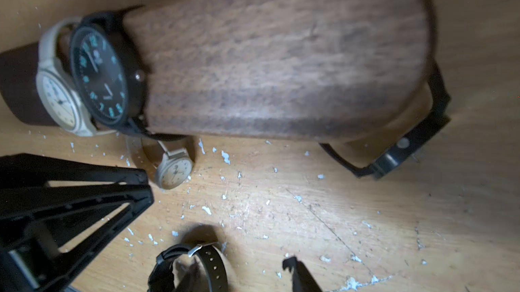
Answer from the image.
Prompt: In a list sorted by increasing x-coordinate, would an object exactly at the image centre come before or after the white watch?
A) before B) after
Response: B

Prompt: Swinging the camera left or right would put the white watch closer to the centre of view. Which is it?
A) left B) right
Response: A

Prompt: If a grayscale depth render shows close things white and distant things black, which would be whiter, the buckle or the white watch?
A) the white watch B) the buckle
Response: A

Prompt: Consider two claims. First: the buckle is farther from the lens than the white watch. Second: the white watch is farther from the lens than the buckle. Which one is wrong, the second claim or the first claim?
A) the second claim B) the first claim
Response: A

